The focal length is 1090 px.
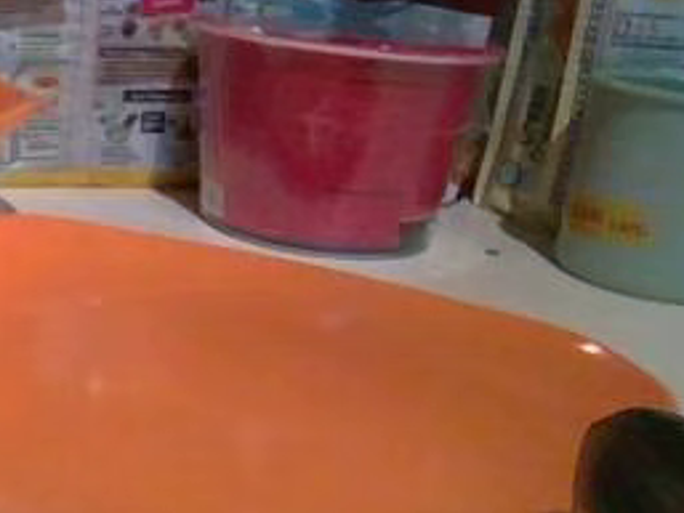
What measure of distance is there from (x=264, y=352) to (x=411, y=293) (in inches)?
2.70

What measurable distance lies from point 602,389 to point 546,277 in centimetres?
16.7

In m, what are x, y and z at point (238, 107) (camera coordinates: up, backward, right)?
(0.061, -0.446, -0.044)

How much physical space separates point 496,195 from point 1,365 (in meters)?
0.346

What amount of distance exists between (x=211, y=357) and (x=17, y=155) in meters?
0.220

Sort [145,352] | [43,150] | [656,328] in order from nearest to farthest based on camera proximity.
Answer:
[145,352]
[656,328]
[43,150]

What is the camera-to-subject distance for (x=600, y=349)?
336 millimetres

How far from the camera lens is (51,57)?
481mm

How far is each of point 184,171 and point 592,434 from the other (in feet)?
1.439

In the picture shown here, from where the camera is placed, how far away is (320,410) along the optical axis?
291mm

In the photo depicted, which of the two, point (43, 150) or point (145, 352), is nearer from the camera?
point (145, 352)

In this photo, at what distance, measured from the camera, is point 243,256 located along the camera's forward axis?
38.8cm

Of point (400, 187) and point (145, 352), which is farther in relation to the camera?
point (400, 187)

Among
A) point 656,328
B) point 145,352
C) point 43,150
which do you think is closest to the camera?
point 145,352

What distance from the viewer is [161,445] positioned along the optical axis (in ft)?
0.836

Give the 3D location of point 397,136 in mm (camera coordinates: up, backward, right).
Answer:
(47, -445, 20)

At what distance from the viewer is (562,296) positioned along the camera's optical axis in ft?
1.496

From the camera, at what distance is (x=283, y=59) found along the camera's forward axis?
0.427 meters

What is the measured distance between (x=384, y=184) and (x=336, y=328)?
11.8cm

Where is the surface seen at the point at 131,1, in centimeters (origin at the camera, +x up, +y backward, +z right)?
(11.6, -49.1, -9.6)

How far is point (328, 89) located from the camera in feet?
1.407

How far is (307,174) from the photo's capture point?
17.47 inches
